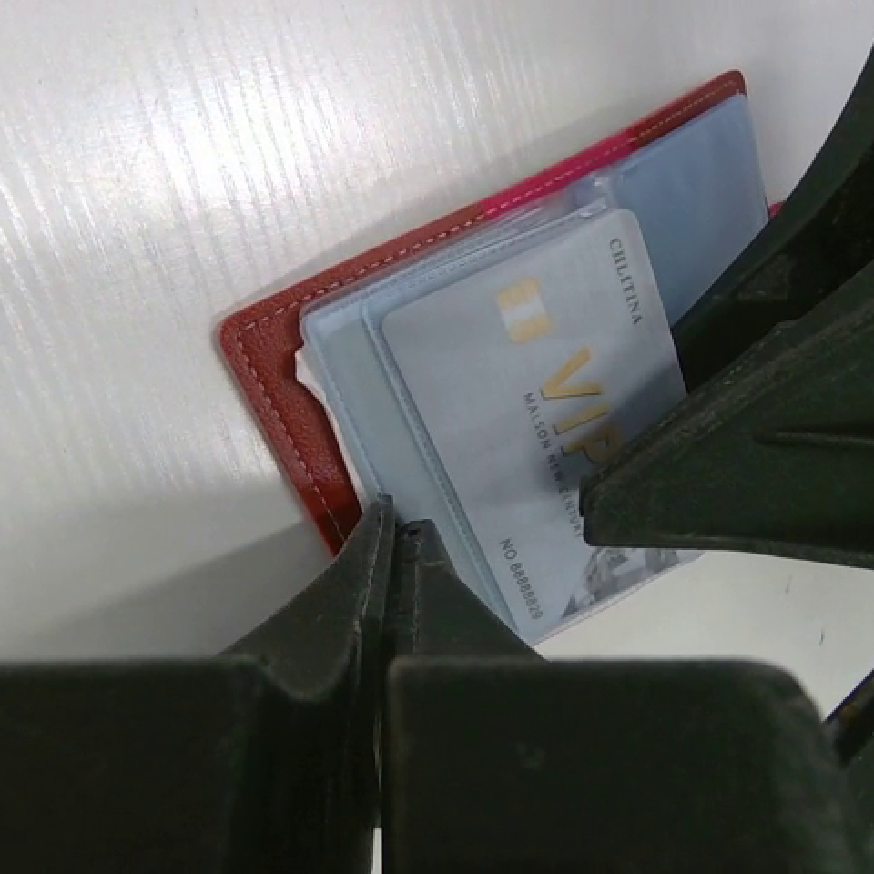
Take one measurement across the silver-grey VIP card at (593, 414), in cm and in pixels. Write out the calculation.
Physical span ≈ 5.3 cm
Edges: (450, 480), (679, 376)
Span in the image = √((679 − 450)² + (480 − 376)²) = 252 px
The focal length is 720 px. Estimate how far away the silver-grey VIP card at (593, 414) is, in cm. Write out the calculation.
Depth = focal length × physical span / span in the image = 720 × 5.3 / 252 = 15.1 cm
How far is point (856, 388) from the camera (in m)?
0.12
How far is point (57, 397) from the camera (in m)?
0.12
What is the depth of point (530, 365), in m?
0.14
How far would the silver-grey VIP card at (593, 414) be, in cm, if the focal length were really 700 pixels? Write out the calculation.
Depth = focal length × physical span / span in the image = 700 × 5.3 / 252 = 14.7 cm
